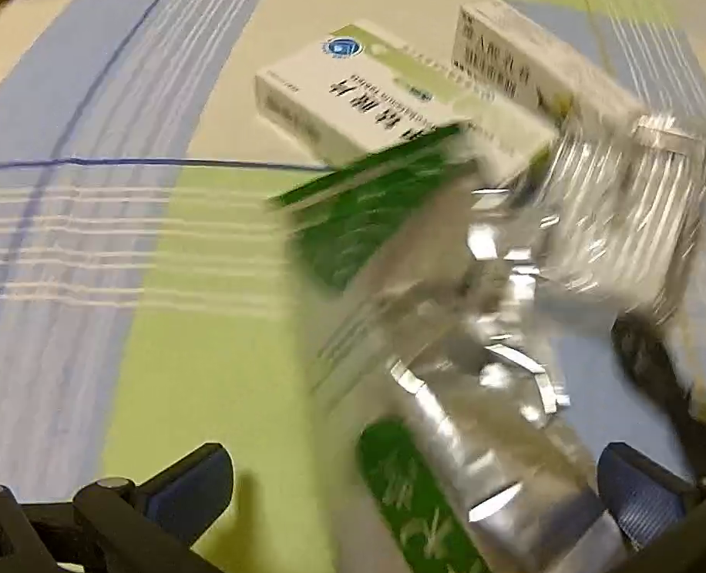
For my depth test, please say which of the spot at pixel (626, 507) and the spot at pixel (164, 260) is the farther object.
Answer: the spot at pixel (164, 260)
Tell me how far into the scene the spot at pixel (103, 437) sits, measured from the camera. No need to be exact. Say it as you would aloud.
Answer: seventeen centimetres
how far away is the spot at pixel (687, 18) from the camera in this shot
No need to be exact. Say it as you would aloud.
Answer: thirty-four centimetres
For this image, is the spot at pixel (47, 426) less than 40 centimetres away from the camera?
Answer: yep
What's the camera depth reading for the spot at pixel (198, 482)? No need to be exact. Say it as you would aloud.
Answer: twelve centimetres
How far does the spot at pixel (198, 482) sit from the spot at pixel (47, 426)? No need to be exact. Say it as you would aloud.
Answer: nine centimetres
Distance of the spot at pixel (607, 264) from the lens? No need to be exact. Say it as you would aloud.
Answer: nineteen centimetres
